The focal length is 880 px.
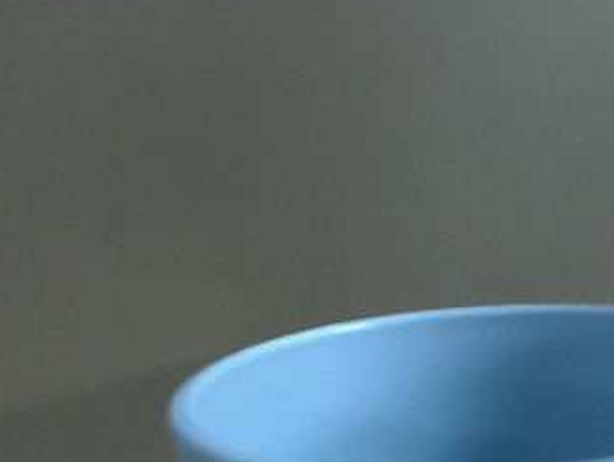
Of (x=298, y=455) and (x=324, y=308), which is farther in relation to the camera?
(x=324, y=308)

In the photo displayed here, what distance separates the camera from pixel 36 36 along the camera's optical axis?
0.531ft

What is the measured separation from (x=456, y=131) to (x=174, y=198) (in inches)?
2.26

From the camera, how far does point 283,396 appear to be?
14.6cm

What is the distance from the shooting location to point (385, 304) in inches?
6.96

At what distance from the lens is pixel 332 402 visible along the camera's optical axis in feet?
0.484

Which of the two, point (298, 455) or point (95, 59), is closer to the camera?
point (298, 455)

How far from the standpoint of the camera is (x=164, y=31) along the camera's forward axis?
16.5 centimetres

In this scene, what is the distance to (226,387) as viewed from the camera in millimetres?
143

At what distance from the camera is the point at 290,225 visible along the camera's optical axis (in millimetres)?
172

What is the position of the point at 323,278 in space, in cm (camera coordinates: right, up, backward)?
(0.3, -0.9, -17.4)

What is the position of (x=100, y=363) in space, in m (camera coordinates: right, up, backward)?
(-0.038, -0.025, -0.168)

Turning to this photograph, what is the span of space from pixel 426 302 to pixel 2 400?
82 mm

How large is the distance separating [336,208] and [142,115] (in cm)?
4.0

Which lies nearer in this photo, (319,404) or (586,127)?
(319,404)

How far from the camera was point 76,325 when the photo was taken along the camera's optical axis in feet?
0.548

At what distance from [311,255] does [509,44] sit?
0.059 m

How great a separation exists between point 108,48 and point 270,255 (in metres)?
0.048

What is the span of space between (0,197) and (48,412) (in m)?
0.040

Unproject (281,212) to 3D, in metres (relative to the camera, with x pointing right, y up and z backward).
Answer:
(-0.005, 0.004, -0.172)

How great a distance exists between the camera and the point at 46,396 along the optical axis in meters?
0.167
